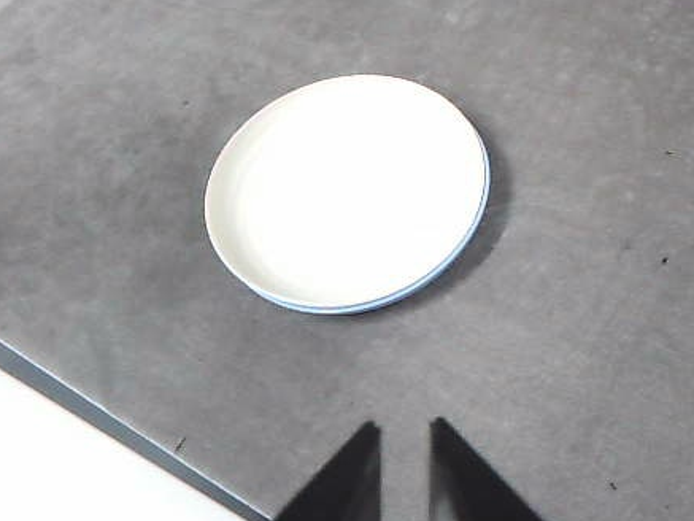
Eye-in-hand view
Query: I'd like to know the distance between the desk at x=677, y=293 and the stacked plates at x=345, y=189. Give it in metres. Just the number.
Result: 0.243
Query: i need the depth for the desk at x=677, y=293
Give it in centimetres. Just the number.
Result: 42.3
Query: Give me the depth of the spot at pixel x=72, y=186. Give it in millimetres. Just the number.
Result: 639
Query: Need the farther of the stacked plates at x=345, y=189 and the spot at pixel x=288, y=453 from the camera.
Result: stacked plates at x=345, y=189
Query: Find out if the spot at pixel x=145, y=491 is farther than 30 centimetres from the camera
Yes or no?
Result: yes
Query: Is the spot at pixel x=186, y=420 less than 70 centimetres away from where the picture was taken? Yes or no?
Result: yes
